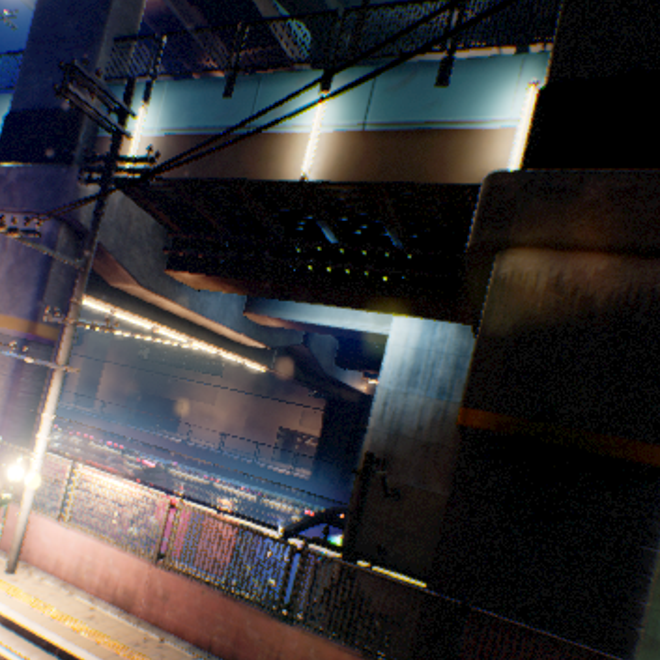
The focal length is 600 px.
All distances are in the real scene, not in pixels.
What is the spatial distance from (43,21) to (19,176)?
4703 millimetres

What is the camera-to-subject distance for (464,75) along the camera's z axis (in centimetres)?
1290

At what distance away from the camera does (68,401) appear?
65.9m

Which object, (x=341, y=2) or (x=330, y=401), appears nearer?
(x=341, y=2)

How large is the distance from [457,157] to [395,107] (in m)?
1.79

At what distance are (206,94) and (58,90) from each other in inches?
204

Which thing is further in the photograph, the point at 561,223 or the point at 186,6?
the point at 186,6

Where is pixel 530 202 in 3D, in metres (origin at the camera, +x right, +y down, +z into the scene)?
(3.22, -2.06, 11.07)

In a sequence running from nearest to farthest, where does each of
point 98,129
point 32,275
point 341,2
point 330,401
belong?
1. point 32,275
2. point 98,129
3. point 341,2
4. point 330,401

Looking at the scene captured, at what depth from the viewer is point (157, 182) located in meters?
16.2

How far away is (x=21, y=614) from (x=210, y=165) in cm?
1060

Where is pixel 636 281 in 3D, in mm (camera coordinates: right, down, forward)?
(4590, -669, 10341)

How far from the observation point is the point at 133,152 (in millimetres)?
15439

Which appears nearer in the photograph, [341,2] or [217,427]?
[341,2]

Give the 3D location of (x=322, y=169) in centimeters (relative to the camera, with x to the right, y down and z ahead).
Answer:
(-28, -341, 1353)

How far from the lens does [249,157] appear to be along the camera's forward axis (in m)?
14.2

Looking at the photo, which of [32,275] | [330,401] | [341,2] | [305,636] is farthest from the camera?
[330,401]

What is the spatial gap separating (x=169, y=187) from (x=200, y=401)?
46.7 meters

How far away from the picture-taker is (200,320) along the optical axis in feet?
72.2

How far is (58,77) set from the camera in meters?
16.1

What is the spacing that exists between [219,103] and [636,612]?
13.2 m

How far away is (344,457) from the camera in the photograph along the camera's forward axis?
42856mm

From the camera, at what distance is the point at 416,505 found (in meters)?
19.8
